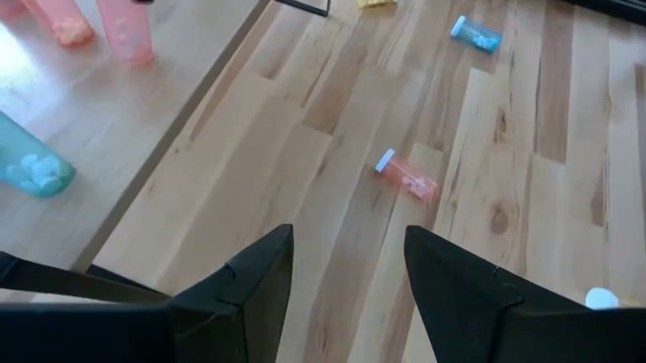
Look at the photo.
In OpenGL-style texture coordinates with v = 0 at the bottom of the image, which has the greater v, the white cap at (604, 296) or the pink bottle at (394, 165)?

the pink bottle

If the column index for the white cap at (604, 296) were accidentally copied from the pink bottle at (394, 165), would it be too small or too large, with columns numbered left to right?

too small

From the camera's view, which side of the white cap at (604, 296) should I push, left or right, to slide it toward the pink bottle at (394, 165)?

right

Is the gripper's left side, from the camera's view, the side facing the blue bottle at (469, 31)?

no

